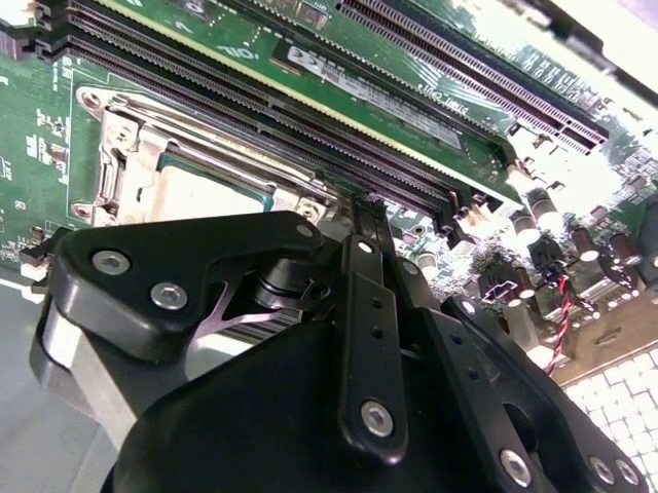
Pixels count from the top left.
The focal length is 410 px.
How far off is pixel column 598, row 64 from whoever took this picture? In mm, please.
49 millimetres
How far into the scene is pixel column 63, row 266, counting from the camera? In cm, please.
6.9 centimetres
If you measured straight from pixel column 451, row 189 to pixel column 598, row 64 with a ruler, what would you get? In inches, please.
3.7 inches
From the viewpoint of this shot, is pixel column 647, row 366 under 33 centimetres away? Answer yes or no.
Yes
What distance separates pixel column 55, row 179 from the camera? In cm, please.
15.9 centimetres
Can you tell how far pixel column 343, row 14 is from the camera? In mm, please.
110 millimetres
